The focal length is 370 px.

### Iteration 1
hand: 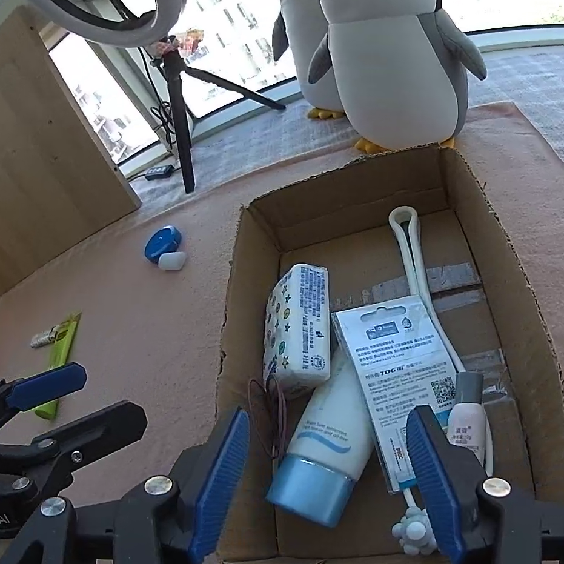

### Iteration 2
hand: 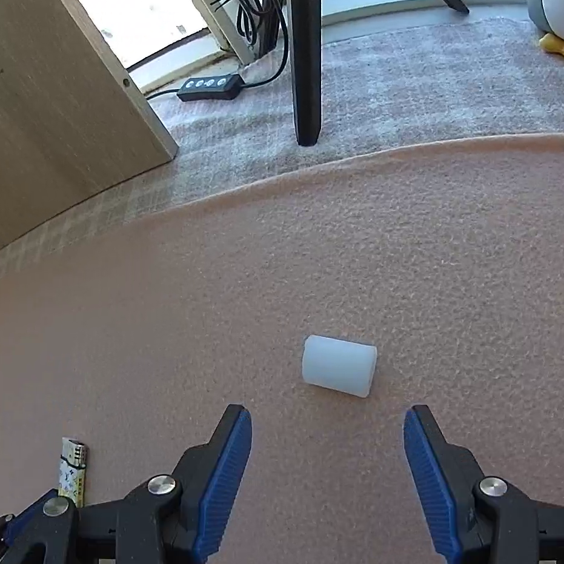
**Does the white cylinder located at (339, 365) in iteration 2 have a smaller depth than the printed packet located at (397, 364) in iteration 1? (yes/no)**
Yes.

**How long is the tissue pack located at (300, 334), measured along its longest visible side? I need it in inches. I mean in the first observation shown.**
Approx. 3.0 in.

